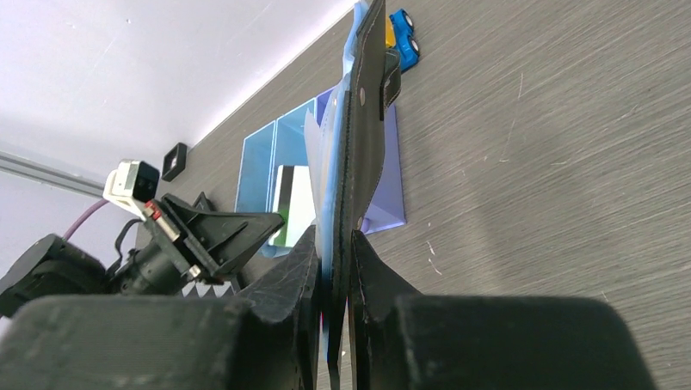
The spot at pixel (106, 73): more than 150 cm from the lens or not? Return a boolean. false
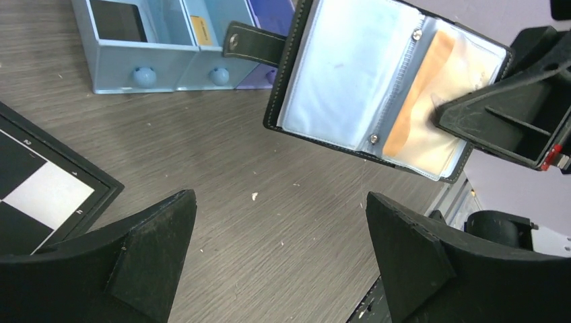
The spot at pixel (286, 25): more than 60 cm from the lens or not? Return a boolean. false
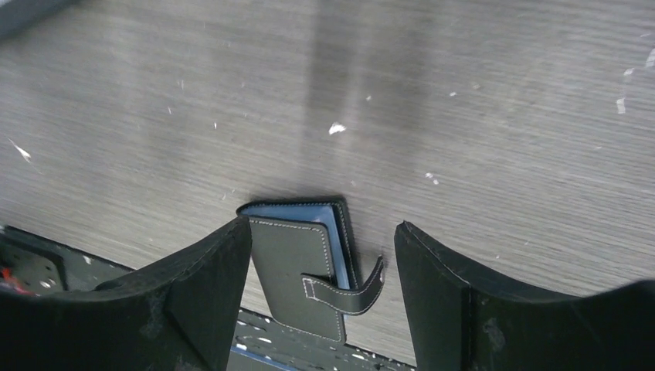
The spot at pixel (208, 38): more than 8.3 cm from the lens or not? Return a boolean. true
